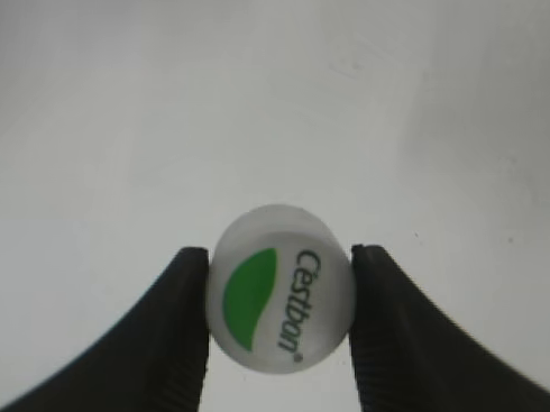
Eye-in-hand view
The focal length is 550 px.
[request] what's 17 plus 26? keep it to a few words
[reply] it's 43
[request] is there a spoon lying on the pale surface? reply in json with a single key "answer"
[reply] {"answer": "no"}
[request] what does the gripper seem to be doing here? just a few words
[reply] gripping a round-topped item
[request] how far is pixel (415, 399) from pixel (231, 12) in real life
In centimeters, please.
[reply] 11.7 centimeters.
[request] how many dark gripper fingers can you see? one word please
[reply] two
[request] How far off is pixel (88, 120) from the cap located at (282, 305) in centimeters?
[reply] 9.5 centimeters.
